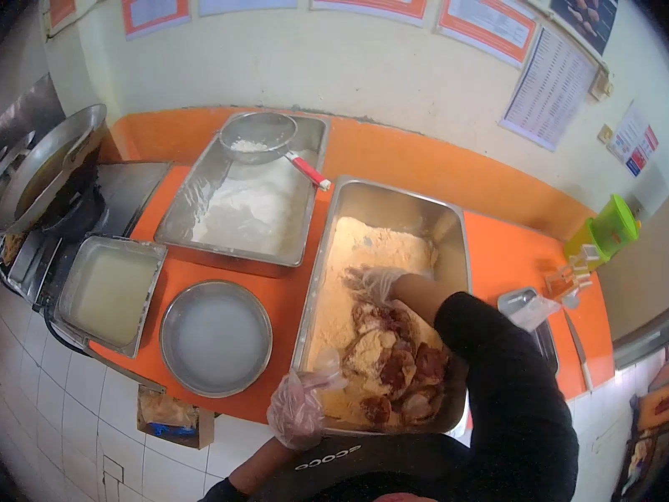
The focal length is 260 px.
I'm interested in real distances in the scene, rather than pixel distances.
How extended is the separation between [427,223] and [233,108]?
2.386ft

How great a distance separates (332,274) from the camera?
1.956 ft

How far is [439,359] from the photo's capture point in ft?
1.509

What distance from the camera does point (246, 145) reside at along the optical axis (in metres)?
0.714

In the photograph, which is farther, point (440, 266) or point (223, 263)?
point (440, 266)

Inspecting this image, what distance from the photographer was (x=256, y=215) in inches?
24.89

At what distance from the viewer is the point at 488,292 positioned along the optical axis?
26.70 inches

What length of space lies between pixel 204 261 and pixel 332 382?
41.8 cm

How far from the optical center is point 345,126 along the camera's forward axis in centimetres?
78.9

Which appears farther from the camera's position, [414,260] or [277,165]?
[277,165]

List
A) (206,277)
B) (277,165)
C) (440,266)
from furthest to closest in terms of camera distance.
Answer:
(277,165) → (440,266) → (206,277)

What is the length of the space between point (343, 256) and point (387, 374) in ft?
1.015

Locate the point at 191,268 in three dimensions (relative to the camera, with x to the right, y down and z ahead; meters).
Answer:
(-0.341, 0.041, 0.545)

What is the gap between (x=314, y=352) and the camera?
49.6cm

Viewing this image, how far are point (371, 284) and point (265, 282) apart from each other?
22.7cm

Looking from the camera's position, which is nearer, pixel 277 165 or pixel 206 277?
pixel 206 277

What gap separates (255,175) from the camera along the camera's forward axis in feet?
2.511

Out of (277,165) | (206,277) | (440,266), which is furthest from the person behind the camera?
(277,165)

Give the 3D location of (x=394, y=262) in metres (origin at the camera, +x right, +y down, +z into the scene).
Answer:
(0.154, 0.029, 0.645)

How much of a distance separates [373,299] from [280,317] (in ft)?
0.661

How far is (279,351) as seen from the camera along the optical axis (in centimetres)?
52.7

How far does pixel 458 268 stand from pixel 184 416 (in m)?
1.191

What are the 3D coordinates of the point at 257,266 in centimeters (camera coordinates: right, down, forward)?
(-17.1, 3.5, 55.3)
